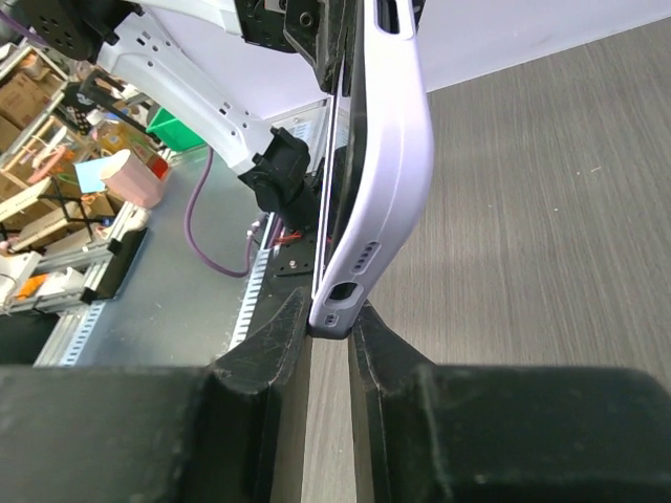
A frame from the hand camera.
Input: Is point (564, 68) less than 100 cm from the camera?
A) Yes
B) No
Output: A
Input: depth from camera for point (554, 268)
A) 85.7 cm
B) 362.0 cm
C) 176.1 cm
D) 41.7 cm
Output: D
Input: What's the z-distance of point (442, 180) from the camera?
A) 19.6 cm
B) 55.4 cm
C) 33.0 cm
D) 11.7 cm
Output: B
